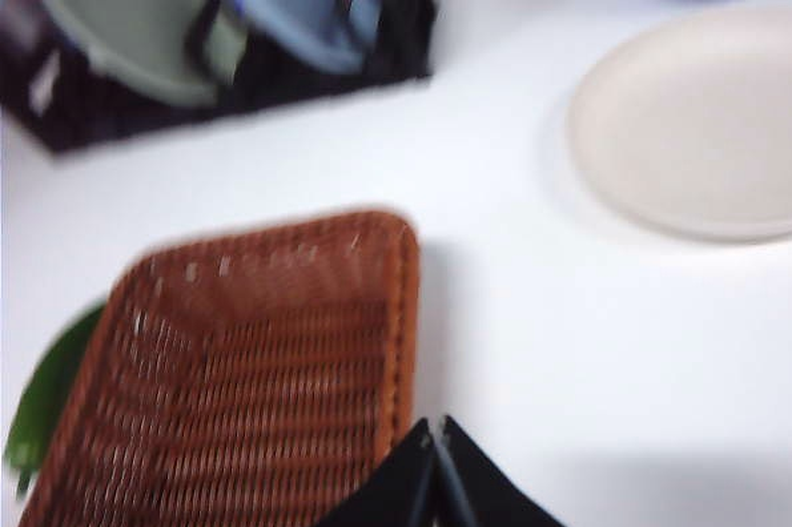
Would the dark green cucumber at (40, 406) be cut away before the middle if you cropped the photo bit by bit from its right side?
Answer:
no
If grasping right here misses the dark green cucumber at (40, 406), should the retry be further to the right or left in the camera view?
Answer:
left
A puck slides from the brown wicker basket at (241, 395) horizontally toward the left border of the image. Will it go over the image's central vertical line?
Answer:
no
